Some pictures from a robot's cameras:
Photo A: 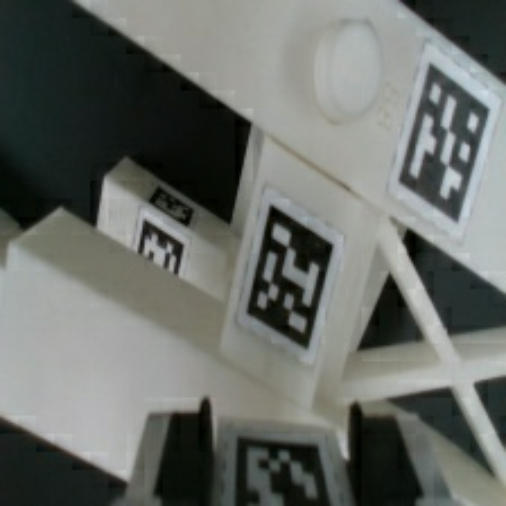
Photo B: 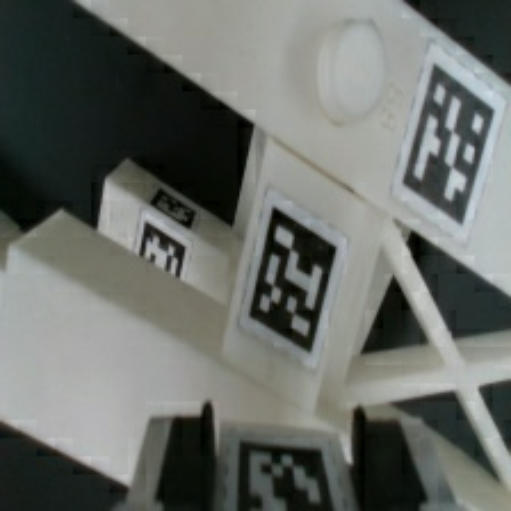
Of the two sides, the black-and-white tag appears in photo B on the right.
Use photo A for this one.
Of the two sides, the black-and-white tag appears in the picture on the right.
